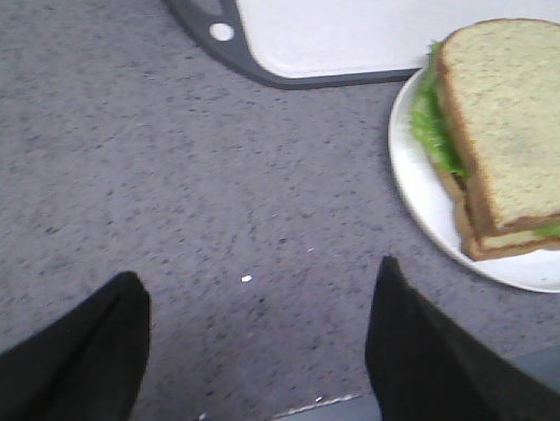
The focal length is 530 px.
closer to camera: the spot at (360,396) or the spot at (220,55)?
spot at (360,396)
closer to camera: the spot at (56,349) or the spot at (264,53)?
spot at (56,349)
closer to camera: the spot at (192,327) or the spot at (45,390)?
spot at (45,390)
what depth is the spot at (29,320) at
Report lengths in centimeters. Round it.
28
